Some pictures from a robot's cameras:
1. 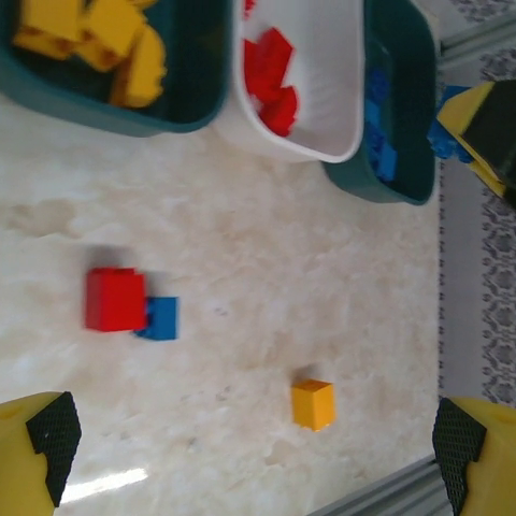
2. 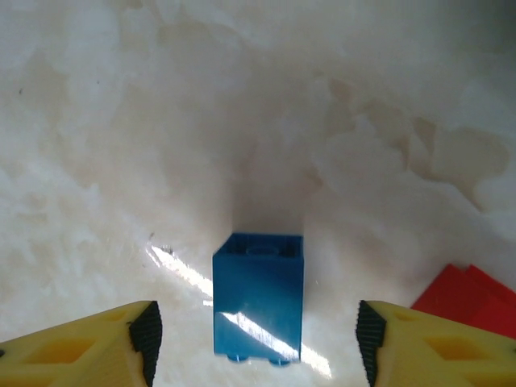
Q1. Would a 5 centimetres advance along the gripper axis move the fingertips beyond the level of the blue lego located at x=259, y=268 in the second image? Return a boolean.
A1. true

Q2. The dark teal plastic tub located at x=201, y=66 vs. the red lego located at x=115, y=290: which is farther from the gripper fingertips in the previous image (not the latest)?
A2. the dark teal plastic tub

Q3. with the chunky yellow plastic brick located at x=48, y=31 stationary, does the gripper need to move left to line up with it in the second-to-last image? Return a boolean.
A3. true

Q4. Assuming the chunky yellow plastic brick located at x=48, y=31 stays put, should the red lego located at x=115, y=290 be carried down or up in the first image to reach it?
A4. up

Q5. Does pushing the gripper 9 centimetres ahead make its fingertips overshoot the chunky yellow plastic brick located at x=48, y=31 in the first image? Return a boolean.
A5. false

